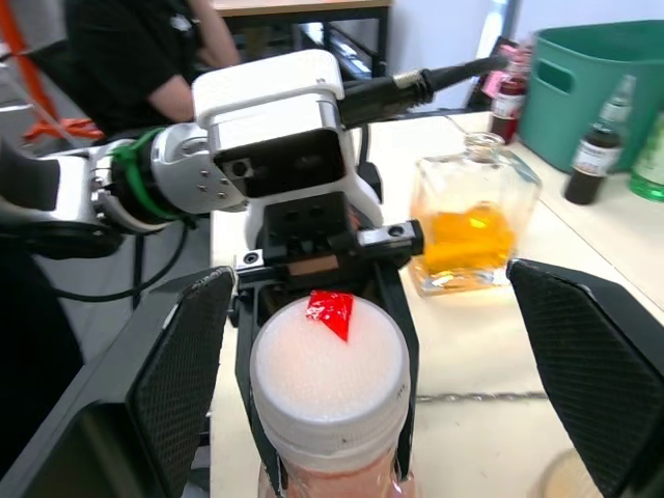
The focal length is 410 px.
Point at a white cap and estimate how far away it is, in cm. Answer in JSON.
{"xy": [330, 396], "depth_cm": 8.2}
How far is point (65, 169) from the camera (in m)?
0.27
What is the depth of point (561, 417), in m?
0.08
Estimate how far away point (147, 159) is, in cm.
24.3
